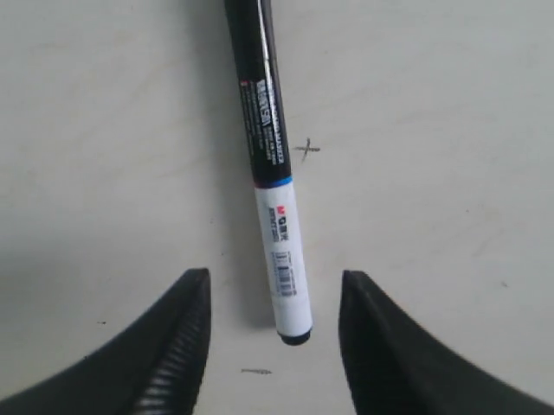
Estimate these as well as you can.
the depth at the spot at (x=238, y=277)? Tell me briefly.

I'd estimate 181 millimetres.

Depth-wise, the spot at (x=518, y=334) or the marker located at (x=273, y=199): which comes first? Tell me briefly.

That would be the marker located at (x=273, y=199).

how far away is the tabletop located at (x=306, y=148) from the spot at (x=152, y=338)
Tell me briefly.

About 102 millimetres apart.

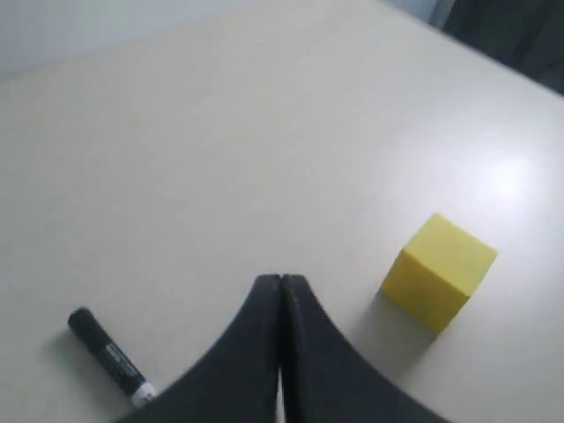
the depth at the spot at (x=43, y=156)? Tell me briefly.

I'd estimate 453 millimetres.

how far away is the marker located at (x=110, y=357) from the spot at (x=15, y=322)
Tell me briefly.

About 82 millimetres apart.

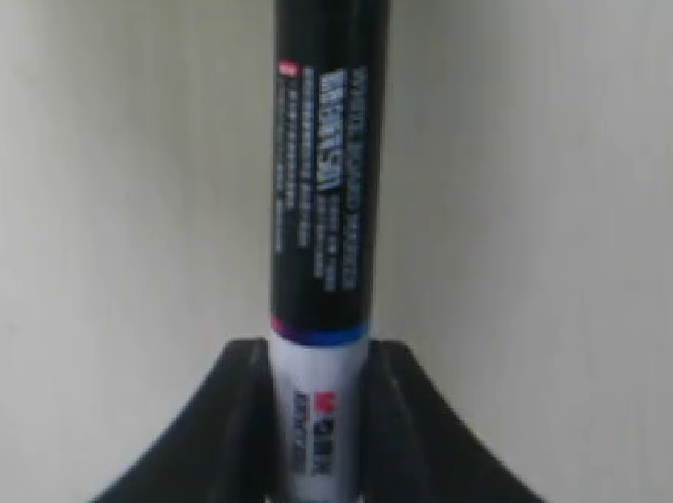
the depth at the marker located at (x=322, y=216)? Tell me briefly.

I'd estimate 94 millimetres.

how far away is the marker located at (x=322, y=216) from the spot at (x=245, y=253)
Tell me briefly.

About 55 millimetres apart.

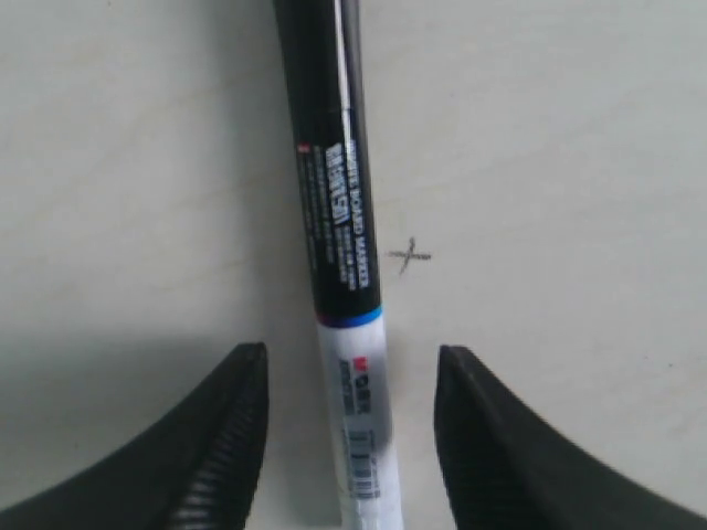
the depth at the small pencilled cross located at (x=411, y=256)? Tell me briefly.

I'd estimate 125 millimetres.

how far away is the small pencilled cross located at (x=411, y=256) from the spot at (x=72, y=184)
Tell me briefly.

About 76 millimetres apart.

